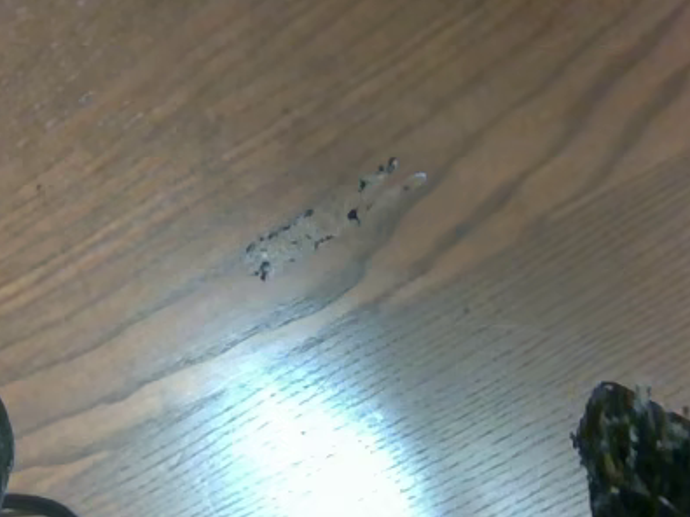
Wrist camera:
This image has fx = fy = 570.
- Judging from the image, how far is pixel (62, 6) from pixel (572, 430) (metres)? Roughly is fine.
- 0.28 metres
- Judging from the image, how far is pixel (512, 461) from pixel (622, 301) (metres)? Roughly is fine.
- 0.09 metres
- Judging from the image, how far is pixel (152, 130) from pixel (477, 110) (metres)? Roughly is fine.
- 0.13 metres
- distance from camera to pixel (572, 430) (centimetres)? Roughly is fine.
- 27 centimetres
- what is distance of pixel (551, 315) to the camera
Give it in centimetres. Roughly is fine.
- 25 centimetres
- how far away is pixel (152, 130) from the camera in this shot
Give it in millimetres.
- 217 millimetres
